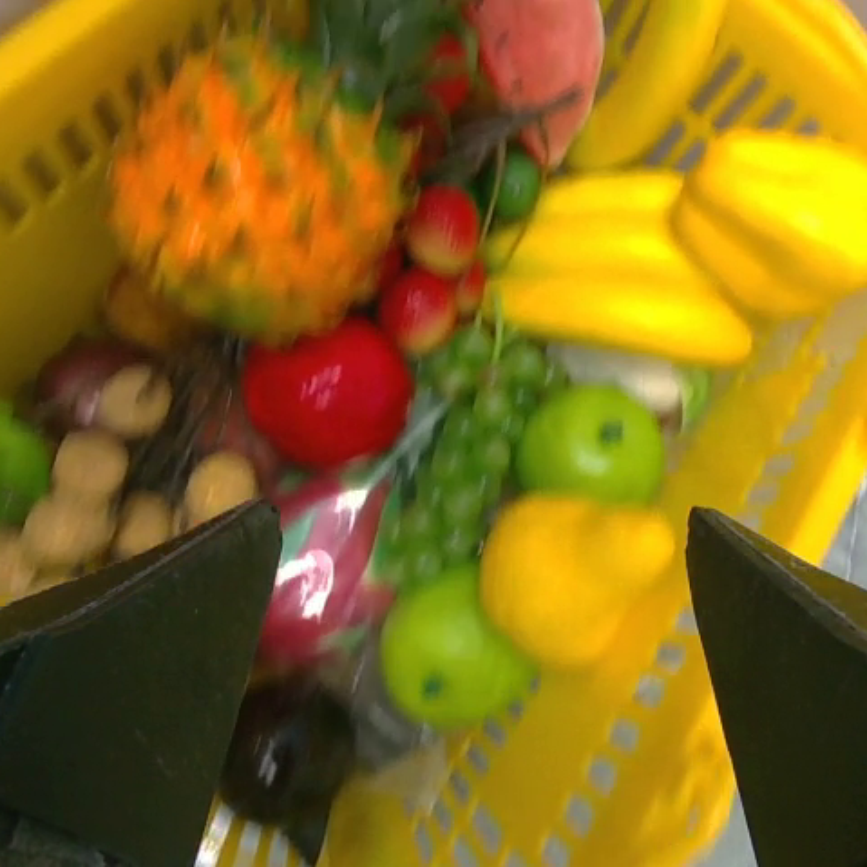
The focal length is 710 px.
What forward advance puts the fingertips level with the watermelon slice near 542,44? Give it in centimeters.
27.3 cm
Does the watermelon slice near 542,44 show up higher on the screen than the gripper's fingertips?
yes
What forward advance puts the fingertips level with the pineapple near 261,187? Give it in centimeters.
12.6 cm
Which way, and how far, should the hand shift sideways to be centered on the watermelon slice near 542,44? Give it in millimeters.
right by 17 mm
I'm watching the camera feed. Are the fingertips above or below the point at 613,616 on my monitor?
above
